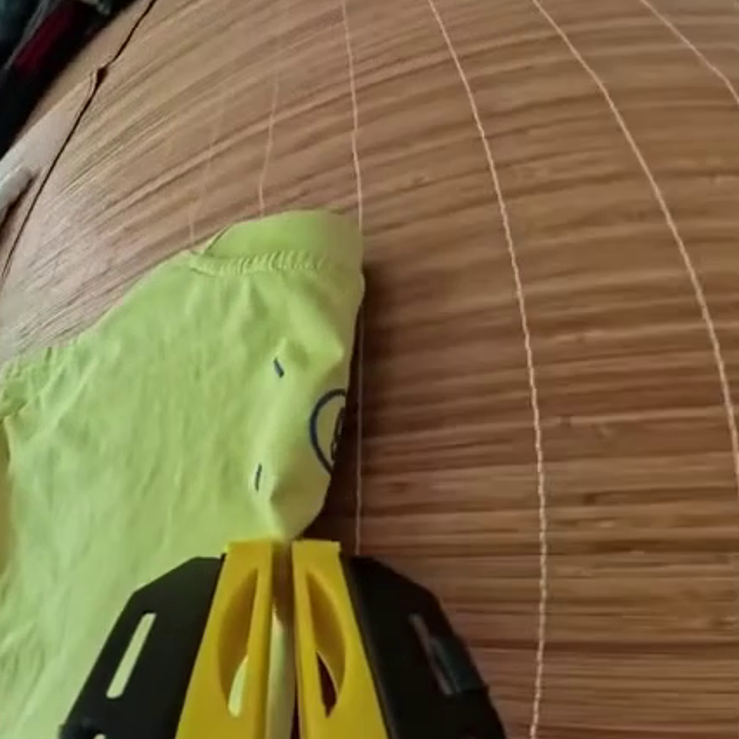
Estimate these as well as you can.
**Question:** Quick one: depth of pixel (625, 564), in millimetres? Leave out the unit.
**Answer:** 130

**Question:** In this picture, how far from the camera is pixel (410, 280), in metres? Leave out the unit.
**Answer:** 0.214

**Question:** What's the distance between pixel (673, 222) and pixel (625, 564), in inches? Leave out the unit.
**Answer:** 5.3

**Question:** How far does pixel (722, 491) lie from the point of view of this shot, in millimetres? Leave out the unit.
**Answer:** 129

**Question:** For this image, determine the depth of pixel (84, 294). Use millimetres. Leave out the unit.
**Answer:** 348

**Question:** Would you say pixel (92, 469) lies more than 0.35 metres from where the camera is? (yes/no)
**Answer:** no

